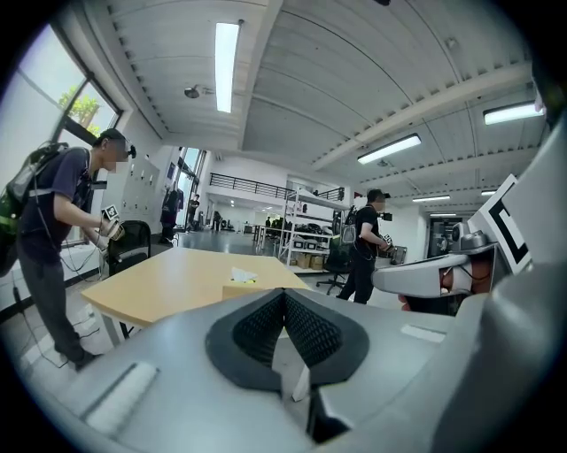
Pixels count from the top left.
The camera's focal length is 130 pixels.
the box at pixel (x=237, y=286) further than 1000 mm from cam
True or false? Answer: false
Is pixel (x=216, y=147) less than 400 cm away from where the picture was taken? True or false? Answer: true
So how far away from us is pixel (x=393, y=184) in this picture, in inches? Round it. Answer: about 126 in
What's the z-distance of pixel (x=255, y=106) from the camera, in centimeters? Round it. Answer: about 157 cm
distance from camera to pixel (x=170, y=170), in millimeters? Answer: about 2666 mm
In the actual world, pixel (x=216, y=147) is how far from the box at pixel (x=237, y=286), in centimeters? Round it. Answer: about 295 cm
